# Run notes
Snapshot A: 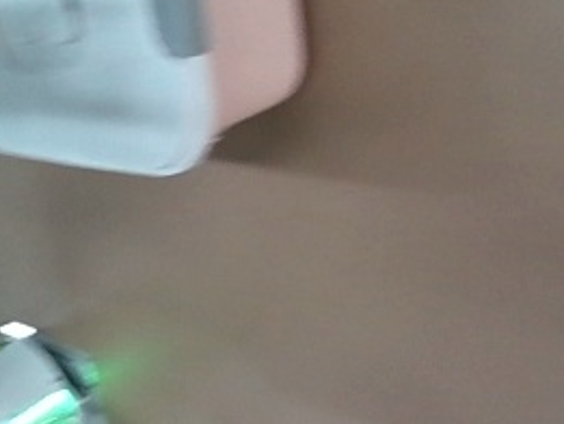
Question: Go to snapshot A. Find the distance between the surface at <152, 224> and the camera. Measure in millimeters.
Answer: 902 millimeters from the camera.

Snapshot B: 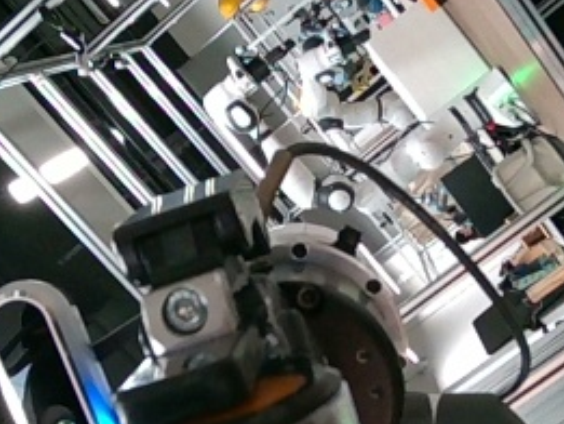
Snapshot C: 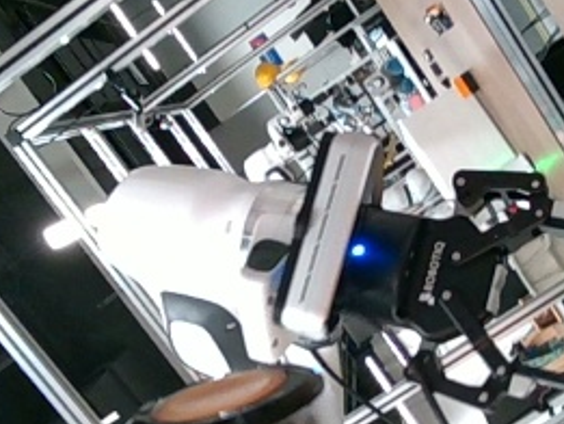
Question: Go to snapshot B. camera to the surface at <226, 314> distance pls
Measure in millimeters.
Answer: It's roughly 248 millimeters from the lens.

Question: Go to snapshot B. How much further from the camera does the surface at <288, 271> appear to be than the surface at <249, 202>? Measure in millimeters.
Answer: Roughly 53 millimeters.

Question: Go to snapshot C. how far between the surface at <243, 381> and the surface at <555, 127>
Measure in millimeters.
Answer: 2116 millimeters or so.

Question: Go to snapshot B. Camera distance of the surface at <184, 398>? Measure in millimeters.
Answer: Close to 238 millimeters.

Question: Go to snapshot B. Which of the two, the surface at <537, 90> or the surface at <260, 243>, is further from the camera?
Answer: The surface at <537, 90> is further away.

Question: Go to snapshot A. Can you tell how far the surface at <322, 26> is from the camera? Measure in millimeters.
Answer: Roughly 669 millimeters.

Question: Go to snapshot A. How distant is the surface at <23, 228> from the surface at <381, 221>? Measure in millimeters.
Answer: Best guess: 567 millimeters.

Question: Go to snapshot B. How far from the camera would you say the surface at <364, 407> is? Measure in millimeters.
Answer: About 351 millimeters.

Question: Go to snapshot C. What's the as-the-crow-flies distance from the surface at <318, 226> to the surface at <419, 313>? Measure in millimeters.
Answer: roughly 71 millimeters

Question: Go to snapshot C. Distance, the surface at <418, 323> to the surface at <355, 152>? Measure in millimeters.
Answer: roughly 98 millimeters

